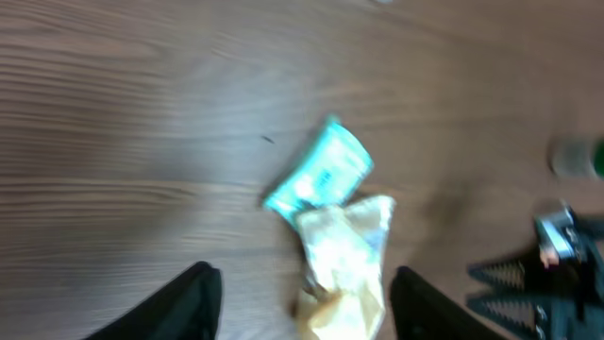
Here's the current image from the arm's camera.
Work out how far the gripper fingertips are from the crinkly green-and-blue plastic packet. Measure in meters. Tell me briefly.
Something like 0.242 metres.
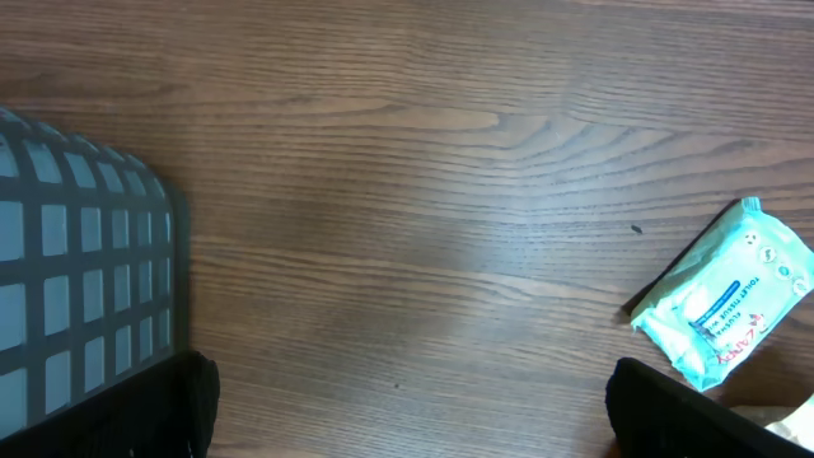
Work out how far the gripper fingertips are from the grey grid basket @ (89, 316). Measure in meters. Tell me briefly.
Something like 0.204 metres.
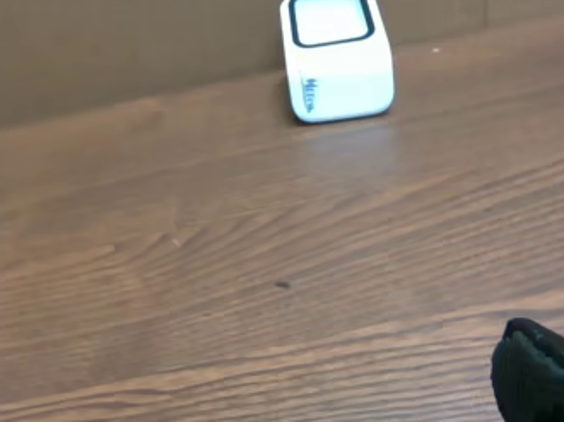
Work out how far the gripper fingertips are from the white scanner. Measure in meters. Tell me briefly.
Something like 0.409 metres.
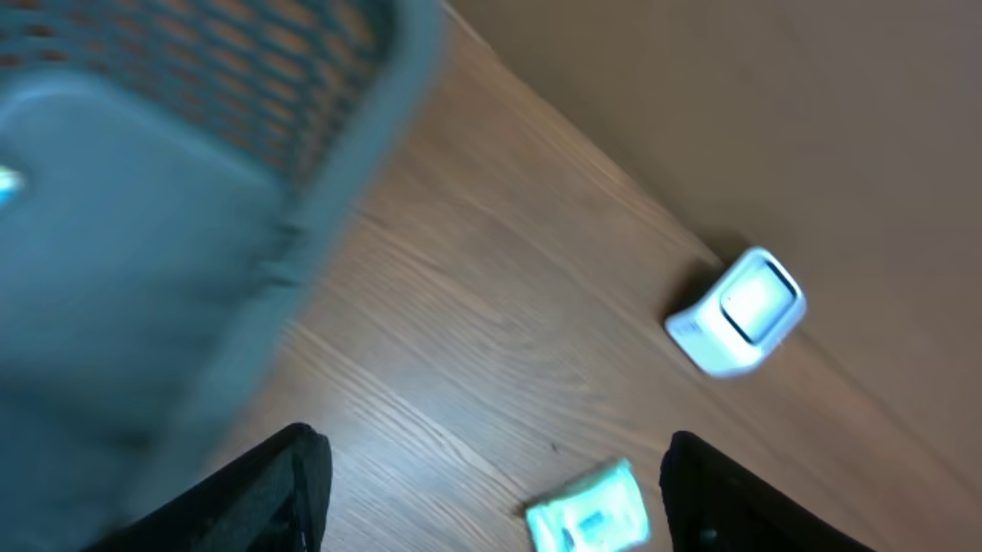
Work out how far the gripper fingertips are from the grey grid basket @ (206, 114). Measure in meters. Tell me briefly.
Something like 0.398 metres.
